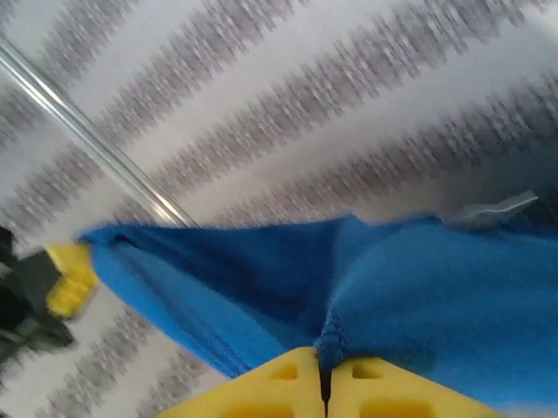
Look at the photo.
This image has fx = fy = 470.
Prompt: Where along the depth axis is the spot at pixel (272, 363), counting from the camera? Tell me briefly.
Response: About 8 cm.

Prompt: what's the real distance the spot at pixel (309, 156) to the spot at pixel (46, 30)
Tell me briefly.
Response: ~47 cm

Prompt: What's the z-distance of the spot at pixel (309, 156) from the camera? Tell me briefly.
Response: 68 cm.

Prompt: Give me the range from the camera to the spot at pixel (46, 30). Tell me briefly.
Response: About 76 cm from the camera.

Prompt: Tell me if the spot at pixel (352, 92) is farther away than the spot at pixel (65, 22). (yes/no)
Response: No.

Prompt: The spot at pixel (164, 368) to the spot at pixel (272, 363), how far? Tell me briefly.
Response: About 89 cm apart.

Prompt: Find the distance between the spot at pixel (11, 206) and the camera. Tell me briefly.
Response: Looks like 81 cm.

